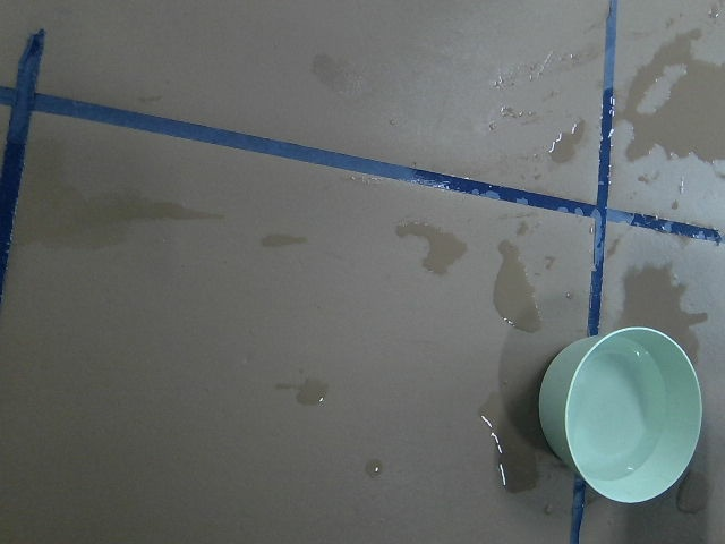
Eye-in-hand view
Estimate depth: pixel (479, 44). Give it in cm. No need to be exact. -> 38 cm
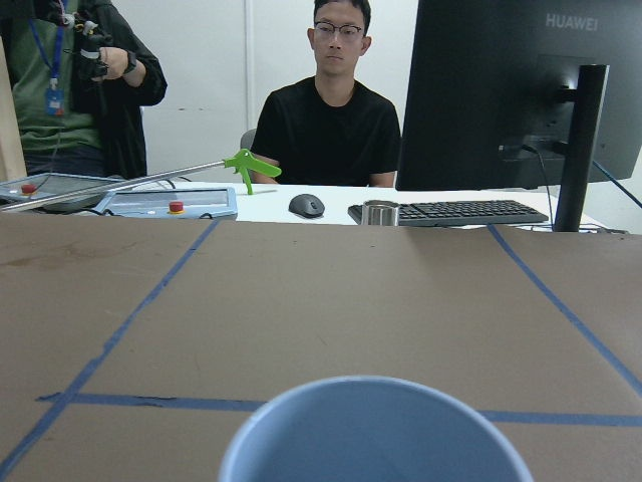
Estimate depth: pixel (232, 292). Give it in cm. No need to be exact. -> 46 cm
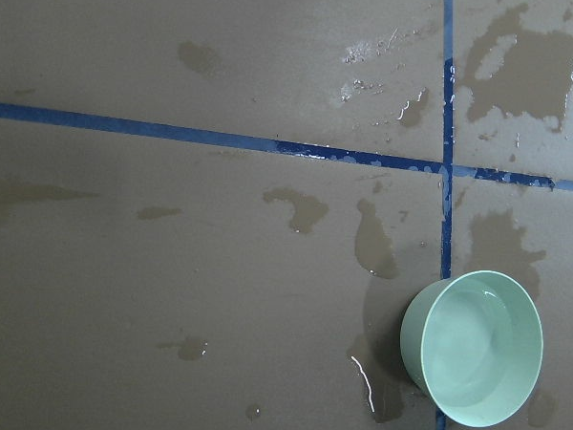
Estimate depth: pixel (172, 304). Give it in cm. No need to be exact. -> 31 cm
